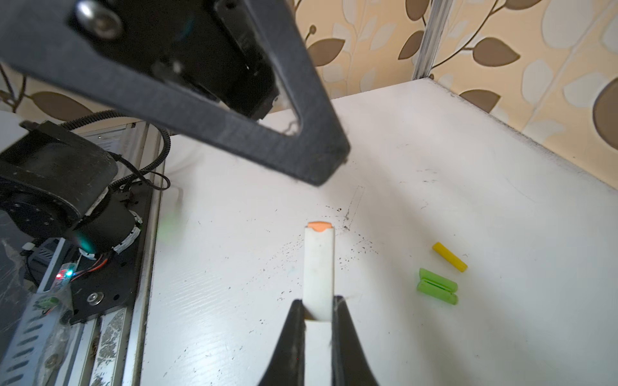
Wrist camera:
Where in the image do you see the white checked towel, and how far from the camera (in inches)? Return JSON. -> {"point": null, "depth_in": null}
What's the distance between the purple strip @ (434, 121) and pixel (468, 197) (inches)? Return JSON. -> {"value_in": null}
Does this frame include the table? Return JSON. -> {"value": true}
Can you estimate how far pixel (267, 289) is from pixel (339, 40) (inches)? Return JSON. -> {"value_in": 22.1}
